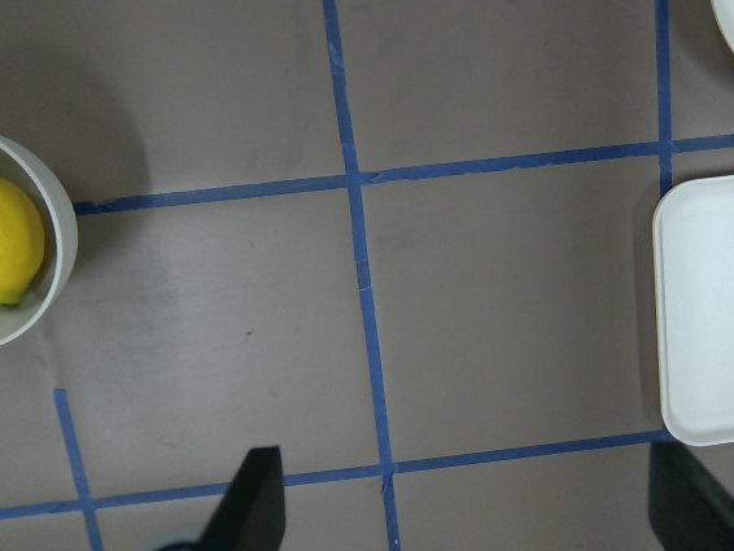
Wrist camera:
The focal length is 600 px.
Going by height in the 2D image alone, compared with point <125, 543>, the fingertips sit higher.
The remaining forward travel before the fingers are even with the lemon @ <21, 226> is 246 mm.
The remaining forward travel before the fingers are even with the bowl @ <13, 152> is 214 mm.
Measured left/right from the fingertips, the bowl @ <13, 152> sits 259 mm left.
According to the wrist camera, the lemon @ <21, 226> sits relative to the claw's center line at 45 mm up.
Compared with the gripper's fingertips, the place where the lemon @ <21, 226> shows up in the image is higher.
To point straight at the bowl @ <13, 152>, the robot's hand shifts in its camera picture up.
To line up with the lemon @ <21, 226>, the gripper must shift left.
